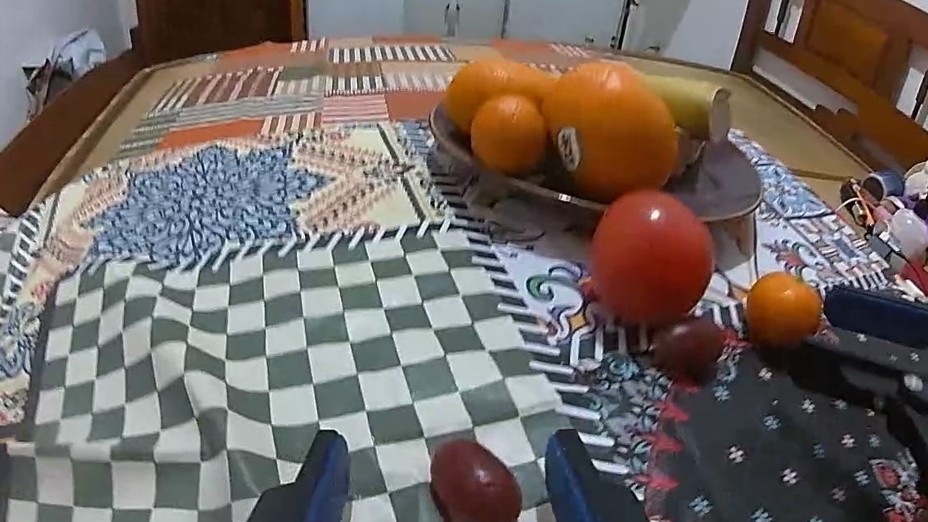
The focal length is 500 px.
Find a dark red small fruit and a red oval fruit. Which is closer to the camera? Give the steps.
Dark red small fruit: pixel (688, 348), depth ≈ 15.9 cm
Red oval fruit: pixel (476, 492), depth ≈ 11.7 cm
Compare the depths: 11.7 < 15.9
Closer to the camera: red oval fruit
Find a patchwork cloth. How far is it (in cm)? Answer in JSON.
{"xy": [283, 320], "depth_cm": 17.8}
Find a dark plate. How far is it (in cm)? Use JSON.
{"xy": [717, 191], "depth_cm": 24.8}
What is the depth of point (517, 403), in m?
0.154
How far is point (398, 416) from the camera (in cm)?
15.0
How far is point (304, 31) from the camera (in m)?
1.802
